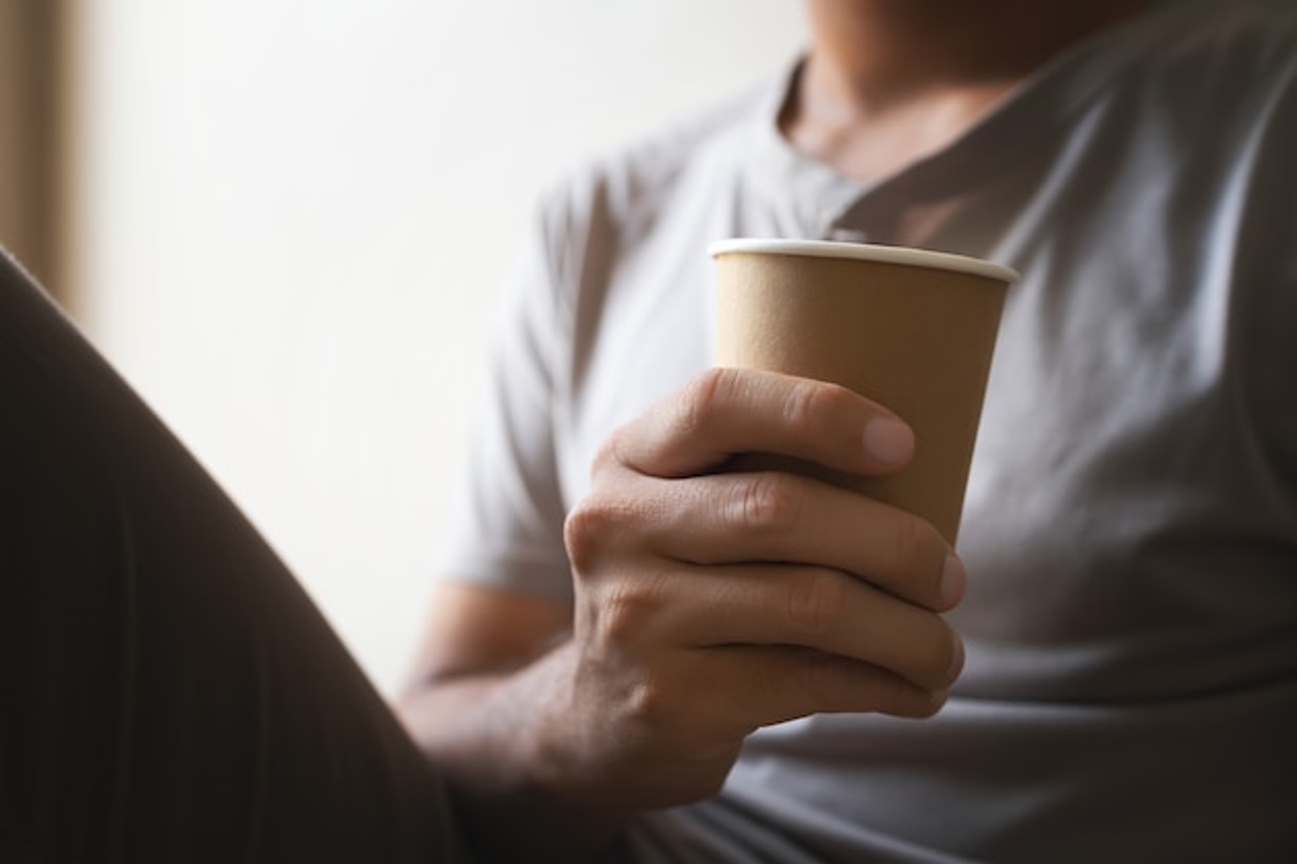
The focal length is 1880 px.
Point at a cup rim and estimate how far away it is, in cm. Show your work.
Location: (865, 253)
Edges: (715, 241), (1018, 274)
Size in pixels = sqrt((1018 - 715)**2 + (274 - 241)**2) = 305 px
Actual size ~ 7.9 cm
Depth = focal length * actual size / size in pixels = 1880 * 7.9 / 305 = 48.7 cm
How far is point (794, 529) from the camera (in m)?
0.50
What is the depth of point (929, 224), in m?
0.71
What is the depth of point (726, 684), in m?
0.53
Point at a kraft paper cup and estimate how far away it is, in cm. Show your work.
Location: (873, 347)
Edges: (719, 241), (976, 427)
Size in pixels = sqrt((976 - 719)**2 + (427 - 241)**2) = 317 px
Actual size ~ 8.4 cm
Depth = focal length * actual size / size in pixels = 1880 * 8.4 / 317 = 49.8 cm
